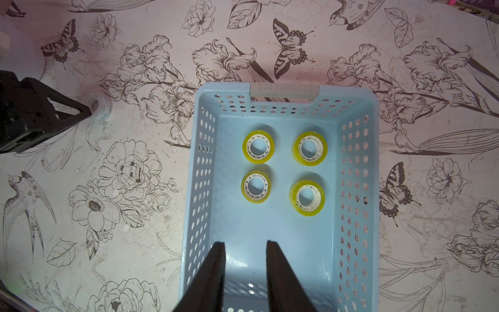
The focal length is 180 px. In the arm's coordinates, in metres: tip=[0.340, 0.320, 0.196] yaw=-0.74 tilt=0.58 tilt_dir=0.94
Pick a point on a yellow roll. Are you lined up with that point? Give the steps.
Yellow roll: at (310, 209)
Where the gripper would land: (254, 203)
Error right in the picture ≈ 0.085 m
Error up in the picture ≈ -0.007 m
Picture right, in the arm's axes = (cos(yaw), sin(yaw)) = (cos(-0.74), sin(-0.74)) = (0.738, -0.674)
Picture up, in the arm's axes = (-sin(yaw), cos(yaw)) = (0.674, 0.738)
Move = error right × picture right + error up × picture up = 0.085 × (0.738, -0.674) + (-0.007) × (0.674, 0.738) = (0.058, -0.062) m
Goal = tip + move = (0.340, 0.320) + (0.058, -0.062) = (0.398, 0.258) m
Length of the move = √(0.058² + (-0.062)²) = 0.085 m
Lined up (within 0.02 m)? 0.085 ≥ 0.02, so no
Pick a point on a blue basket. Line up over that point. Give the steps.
Blue basket: at (328, 244)
Where the gripper would land: (254, 203)
Error right in the picture ≈ 0.113 m
Error up in the picture ≈ -0.058 m
Picture right, in the arm's axes = (cos(yaw), sin(yaw)) = (cos(-0.74), sin(-0.74)) = (0.738, -0.674)
Picture up, in the arm's axes = (-sin(yaw), cos(yaw)) = (0.674, 0.738)
Move = error right × picture right + error up × picture up = 0.113 × (0.738, -0.674) + (-0.058) × (0.674, 0.738) = (0.044, -0.119) m
Goal = tip + move = (0.340, 0.320) + (0.044, -0.119) = (0.384, 0.201) m
Length of the move = √(0.044² + (-0.119)²) = 0.127 m
Lined up to begin with (within 0.02 m)? 0.127 ≥ 0.02, so no
